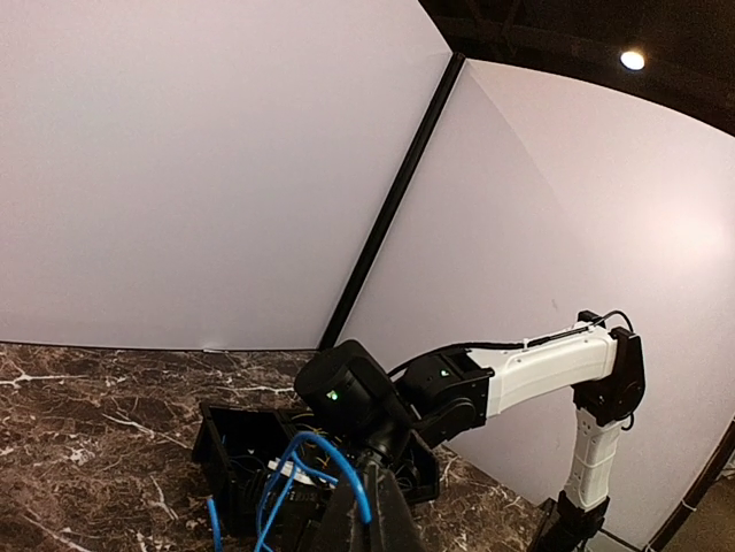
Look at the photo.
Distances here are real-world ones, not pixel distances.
The segment joining the spot at pixel column 377, row 514 and the spot at pixel column 592, row 236 has a length of 874 mm.
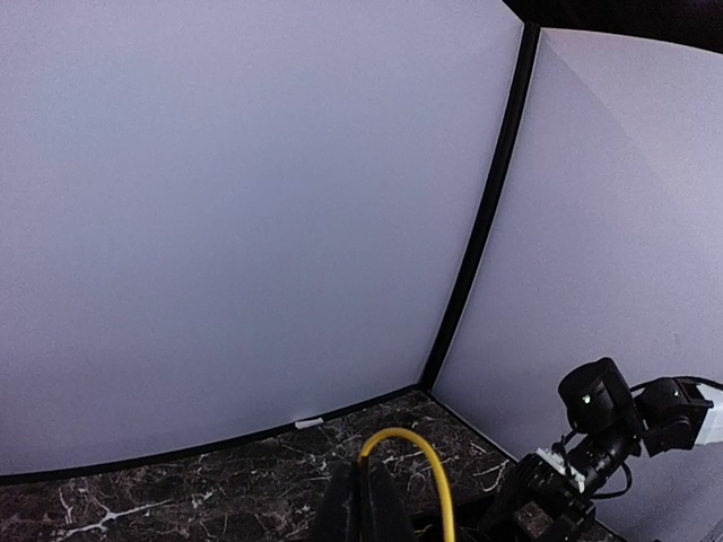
The segment joining the spot at pixel column 430, row 218 and the spot at pixel column 507, row 80 has a length of 376 mm.
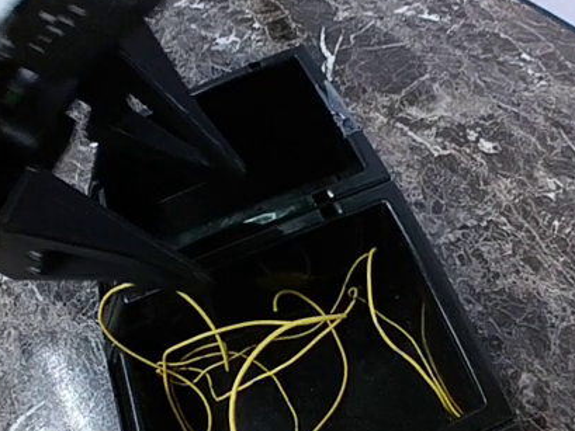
The segment joining the spot at pixel column 333, row 59 and the spot at pixel column 509, row 275 has a length of 231 mm.
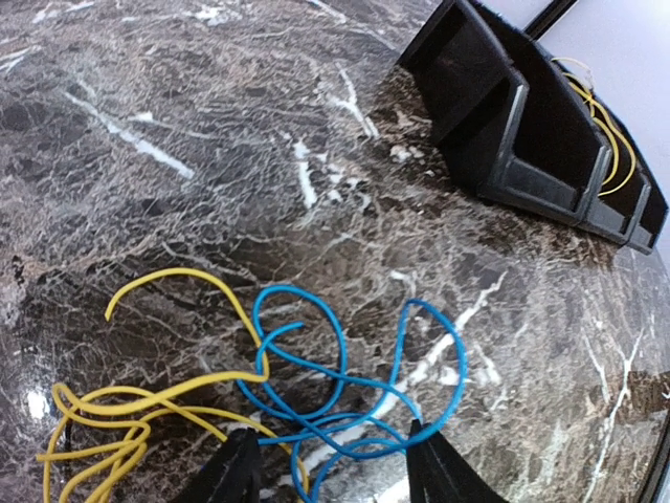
The segment joining the spot at pixel column 432, row 148 and the spot at pixel column 111, row 396 has a length of 225 mm.
